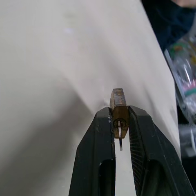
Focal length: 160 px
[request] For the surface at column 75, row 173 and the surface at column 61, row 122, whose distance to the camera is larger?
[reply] The surface at column 61, row 122
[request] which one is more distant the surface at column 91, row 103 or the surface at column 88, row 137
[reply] The surface at column 91, row 103
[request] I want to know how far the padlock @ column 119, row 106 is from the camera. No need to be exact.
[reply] 95 mm
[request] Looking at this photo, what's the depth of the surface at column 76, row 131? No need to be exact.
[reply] 99 mm
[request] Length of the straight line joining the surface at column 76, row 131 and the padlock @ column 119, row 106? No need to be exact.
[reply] 30 mm
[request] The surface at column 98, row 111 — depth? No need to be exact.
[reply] 88 mm
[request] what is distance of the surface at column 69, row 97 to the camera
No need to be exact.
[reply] 105 mm
